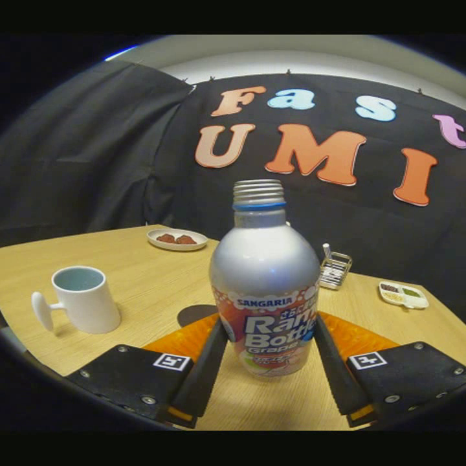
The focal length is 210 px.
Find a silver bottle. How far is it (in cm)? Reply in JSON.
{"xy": [265, 271], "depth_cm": 9.6}
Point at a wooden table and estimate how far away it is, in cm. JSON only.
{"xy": [149, 285], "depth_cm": 38.1}
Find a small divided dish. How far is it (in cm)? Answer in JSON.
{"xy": [403, 294], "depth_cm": 54.8}
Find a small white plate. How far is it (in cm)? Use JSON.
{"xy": [177, 239], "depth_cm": 67.9}
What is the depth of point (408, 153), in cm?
66.3
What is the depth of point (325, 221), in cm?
83.4
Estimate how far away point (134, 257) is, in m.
0.491
